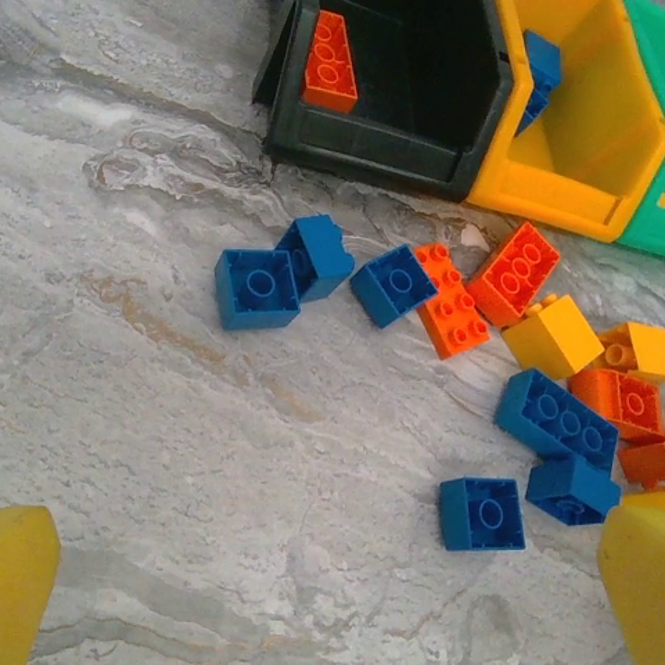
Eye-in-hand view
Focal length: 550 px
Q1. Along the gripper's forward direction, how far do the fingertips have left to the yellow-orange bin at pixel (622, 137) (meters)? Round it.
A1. Something like 0.30 meters.

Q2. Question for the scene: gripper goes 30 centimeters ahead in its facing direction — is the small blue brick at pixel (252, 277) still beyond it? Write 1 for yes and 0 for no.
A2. 0

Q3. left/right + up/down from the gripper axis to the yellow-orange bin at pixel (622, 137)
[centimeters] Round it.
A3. Move 19 centimeters right and 4 centimeters up.

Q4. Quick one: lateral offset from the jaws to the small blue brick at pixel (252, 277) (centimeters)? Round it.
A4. 3 centimeters left, roughly.

